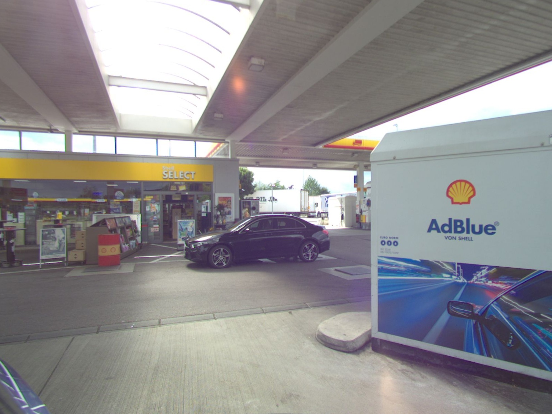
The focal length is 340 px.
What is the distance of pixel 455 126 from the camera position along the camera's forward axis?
3184mm

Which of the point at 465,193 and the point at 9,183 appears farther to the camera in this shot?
the point at 9,183

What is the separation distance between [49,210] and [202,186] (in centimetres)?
1080

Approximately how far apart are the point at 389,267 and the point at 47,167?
14088 mm

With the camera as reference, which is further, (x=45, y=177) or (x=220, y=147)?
(x=220, y=147)

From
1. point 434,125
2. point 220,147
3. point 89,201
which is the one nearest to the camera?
point 434,125

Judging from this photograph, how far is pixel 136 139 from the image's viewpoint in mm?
16249

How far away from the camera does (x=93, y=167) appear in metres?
15.2

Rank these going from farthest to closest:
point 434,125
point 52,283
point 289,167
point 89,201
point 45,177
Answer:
point 289,167 → point 89,201 → point 45,177 → point 52,283 → point 434,125

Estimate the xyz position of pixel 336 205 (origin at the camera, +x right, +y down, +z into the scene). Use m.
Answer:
(5.00, -0.16, 28.30)

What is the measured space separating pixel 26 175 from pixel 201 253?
32.4 ft

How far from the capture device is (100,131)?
15.4 meters

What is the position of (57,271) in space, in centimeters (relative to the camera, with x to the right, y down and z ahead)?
(-594, 171, 948)

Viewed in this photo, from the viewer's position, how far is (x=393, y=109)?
3482 millimetres

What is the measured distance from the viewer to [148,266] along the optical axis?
10259mm

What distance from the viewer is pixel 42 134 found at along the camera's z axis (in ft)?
49.2

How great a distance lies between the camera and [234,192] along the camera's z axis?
17375 millimetres

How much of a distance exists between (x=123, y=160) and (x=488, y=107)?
50.7 feet

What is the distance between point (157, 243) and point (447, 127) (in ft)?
48.7

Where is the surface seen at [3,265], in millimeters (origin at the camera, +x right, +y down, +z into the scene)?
(-8049, 1674, 10349)

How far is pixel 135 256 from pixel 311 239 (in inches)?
242

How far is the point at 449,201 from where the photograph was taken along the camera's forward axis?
3187 mm

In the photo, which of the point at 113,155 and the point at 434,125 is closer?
the point at 434,125
